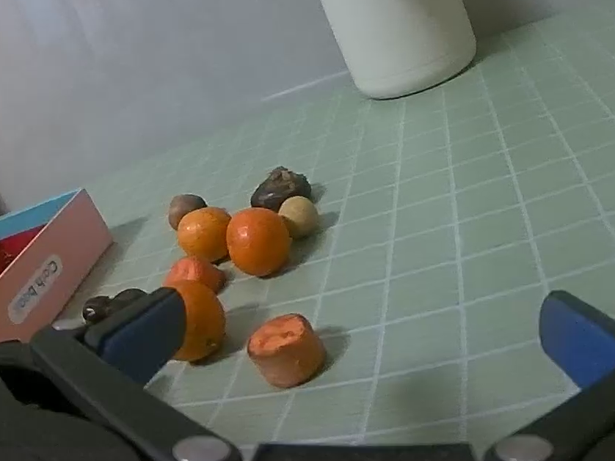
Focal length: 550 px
Compared to the big orange at (257, 234), is the carrot stub at (286, 350) down or up on screen? down
Given a 0.82 inches finger opening, is the big orange at (257, 234) too wide? Answer yes or no. yes
